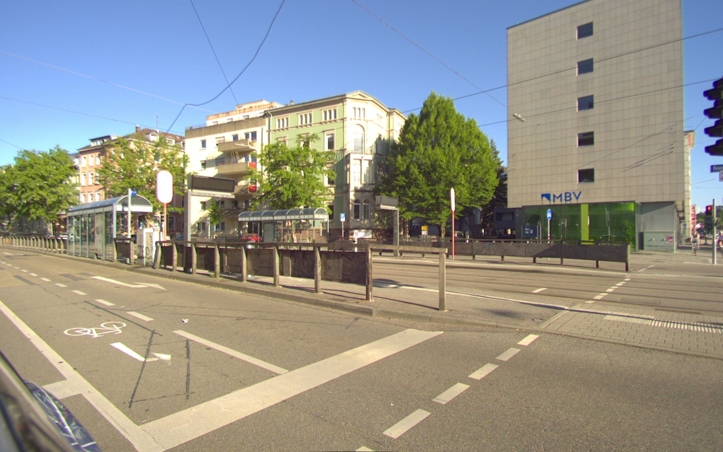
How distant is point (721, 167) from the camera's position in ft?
43.5

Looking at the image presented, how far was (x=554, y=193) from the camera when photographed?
36386 millimetres

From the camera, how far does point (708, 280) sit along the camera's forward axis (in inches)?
431

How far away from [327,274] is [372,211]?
32.7m

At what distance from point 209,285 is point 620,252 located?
14.5 m

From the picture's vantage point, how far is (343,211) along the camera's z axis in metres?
41.0

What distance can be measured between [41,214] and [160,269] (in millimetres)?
63978

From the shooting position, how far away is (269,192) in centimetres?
3968

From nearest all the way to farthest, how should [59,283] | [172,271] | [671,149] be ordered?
[59,283]
[172,271]
[671,149]

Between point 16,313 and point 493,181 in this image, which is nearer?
point 16,313

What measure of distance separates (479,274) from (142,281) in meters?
10.8

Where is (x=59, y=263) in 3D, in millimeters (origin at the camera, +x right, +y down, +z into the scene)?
(-14497, 1824, 18391)

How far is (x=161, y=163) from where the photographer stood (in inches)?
1988

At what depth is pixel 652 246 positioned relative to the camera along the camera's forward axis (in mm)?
31107

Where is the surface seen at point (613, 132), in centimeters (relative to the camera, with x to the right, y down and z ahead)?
(2280, -796, 3329)

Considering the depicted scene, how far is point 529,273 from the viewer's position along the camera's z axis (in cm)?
1368

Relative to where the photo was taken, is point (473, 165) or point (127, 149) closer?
point (473, 165)

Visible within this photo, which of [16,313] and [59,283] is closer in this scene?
[16,313]

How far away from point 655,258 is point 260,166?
1283 inches

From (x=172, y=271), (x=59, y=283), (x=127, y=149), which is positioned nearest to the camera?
(x=59, y=283)

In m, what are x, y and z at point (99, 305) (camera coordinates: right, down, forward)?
(-5.11, 1.56, 7.51)

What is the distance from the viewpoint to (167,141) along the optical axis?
1962 inches

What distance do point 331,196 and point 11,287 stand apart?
32.7 metres
